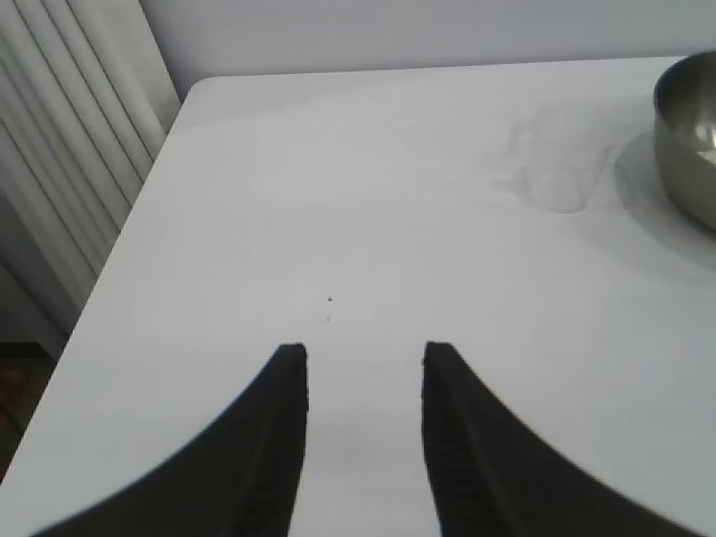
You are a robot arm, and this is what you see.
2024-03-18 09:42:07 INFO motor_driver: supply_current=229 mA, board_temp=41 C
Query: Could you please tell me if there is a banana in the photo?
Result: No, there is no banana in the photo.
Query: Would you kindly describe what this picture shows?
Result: Two dark gripper fingers reach over a mostly empty white tabletop, with a metallic bowl-like container partly visible at the right edge and a faint clear-looking shape near it.
Query: Which sits further from the lens, the spot at pixel column 577, row 499 or the spot at pixel column 426, row 97?
Result: spot at pixel column 426, row 97
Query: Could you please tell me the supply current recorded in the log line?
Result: The recorded supply current is 229 mA.
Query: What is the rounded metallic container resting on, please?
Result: On the white tabletop.
Query: What distance is there between the table at column 335, row 201 and the spot at pixel column 577, row 499 (millimeters)? Digits only.
Result: 479
Query: Nearer to camera: the table at column 335, row 201, or the spot at pixel column 636, row 17?
Result: table at column 335, row 201
